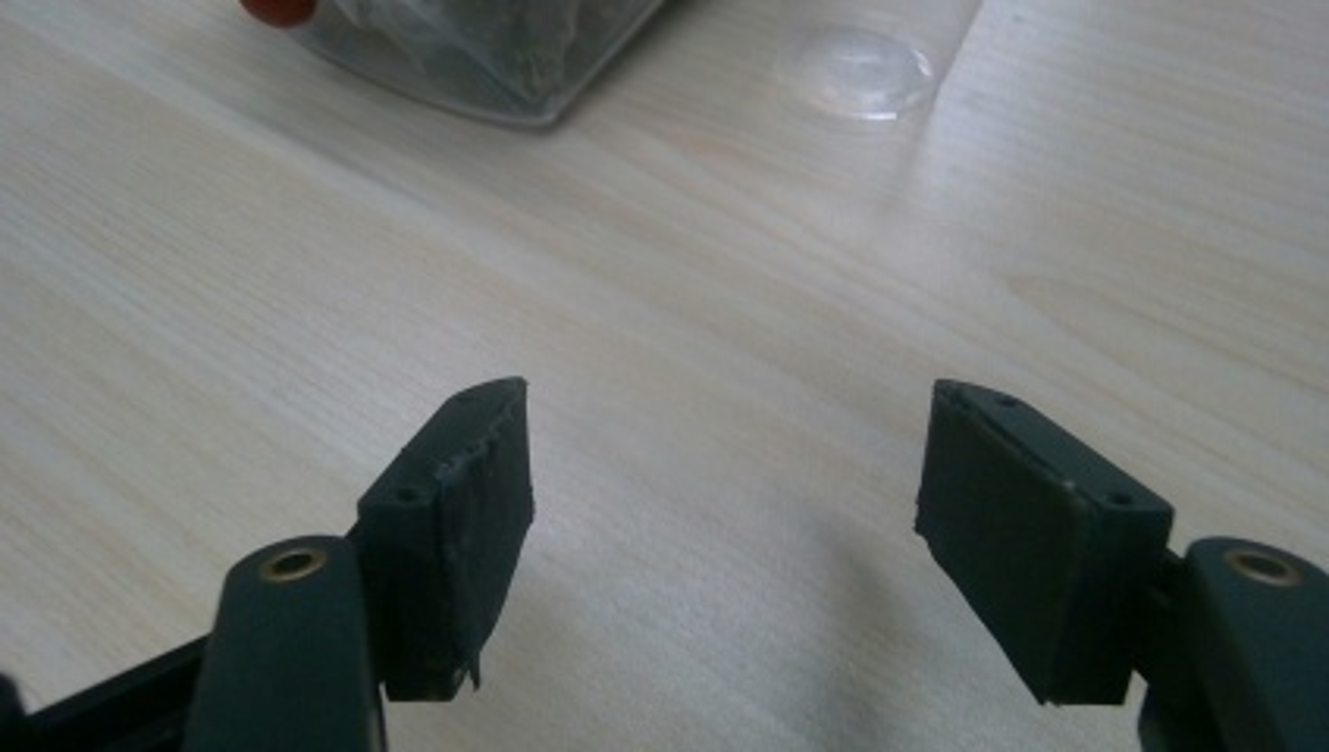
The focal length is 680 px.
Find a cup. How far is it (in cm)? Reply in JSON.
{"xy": [869, 51], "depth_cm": 17.6}
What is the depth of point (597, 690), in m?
0.106
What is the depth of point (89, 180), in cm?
16.4
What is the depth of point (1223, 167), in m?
0.182
